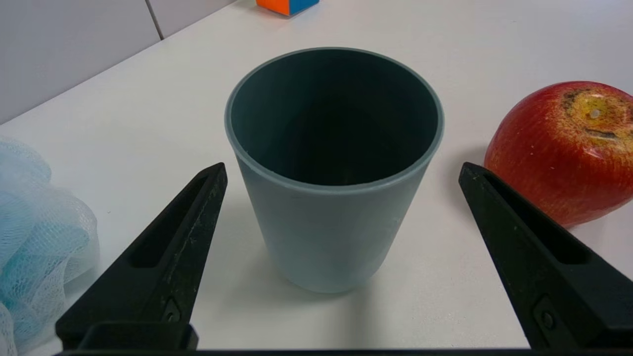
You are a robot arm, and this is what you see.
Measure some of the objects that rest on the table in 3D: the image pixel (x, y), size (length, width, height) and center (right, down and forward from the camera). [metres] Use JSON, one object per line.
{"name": "gray plastic cup", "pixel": [333, 148], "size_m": [0.066, 0.065, 0.103], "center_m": [0.005, 0.009, 0.143]}

